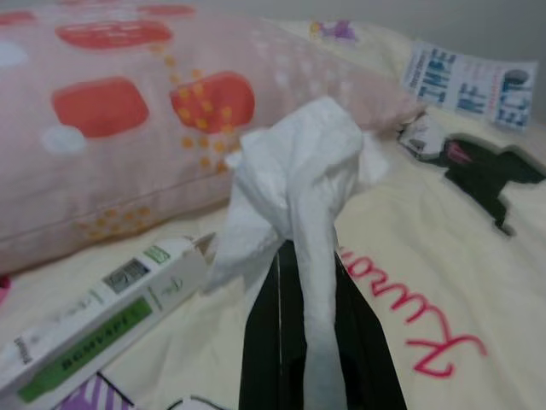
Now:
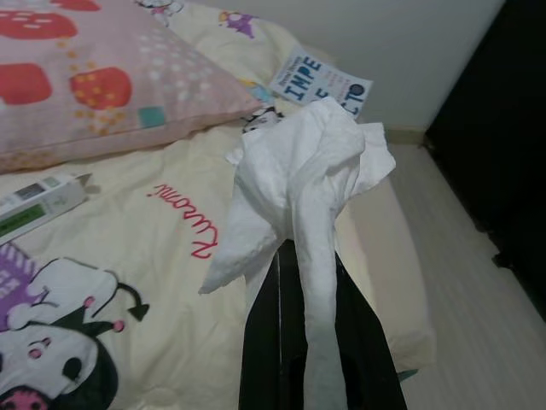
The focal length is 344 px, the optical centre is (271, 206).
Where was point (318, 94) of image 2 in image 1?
[464, 91]
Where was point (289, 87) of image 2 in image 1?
[424, 88]
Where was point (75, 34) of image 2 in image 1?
[171, 37]
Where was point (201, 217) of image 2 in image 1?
[402, 290]
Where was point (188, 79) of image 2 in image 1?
[324, 79]
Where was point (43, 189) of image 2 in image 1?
[147, 268]
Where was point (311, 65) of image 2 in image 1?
[443, 58]
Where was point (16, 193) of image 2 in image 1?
[106, 280]
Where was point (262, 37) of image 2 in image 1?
[369, 38]
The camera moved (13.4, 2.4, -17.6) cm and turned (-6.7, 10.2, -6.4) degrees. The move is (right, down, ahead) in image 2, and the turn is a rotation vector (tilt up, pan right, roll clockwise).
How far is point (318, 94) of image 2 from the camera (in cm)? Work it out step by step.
Match in image 1: (464, 91)
Lens distortion: small
Without the rotation = (464, 91) rotated by (6.7, -10.2, 6.4) degrees = (409, 74)
Shift in x = 409 - 318 = 91 px
Pixels from centre = 409 - 271 = 138 px
Depth = (focal length * move right - pixels from centre * move ahead) / shift = (344 * 13.4 - 138 * (-17.6)) / 91 = (4609.6 - (-2428.8)) / 91 = 7038.4 / 91 = 77.3 cm
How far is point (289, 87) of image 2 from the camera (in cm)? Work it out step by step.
Match in image 1: (424, 88)
Lens distortion: small
Without the rotation = (424, 88) rotated by (6.7, -10.2, 6.4) degrees = (374, 65)
Shift in x = 374 - 289 = 85 px
Pixels from centre = 374 - 271 = 103 px
Depth = (focal length * move right - pixels from centre * move ahead) / shift = (344 * 13.4 - 103 * (-17.6)) / 85 = (4609.6 - (-1812.8)) / 85 = 6422.4 / 85 = 75.6 cm
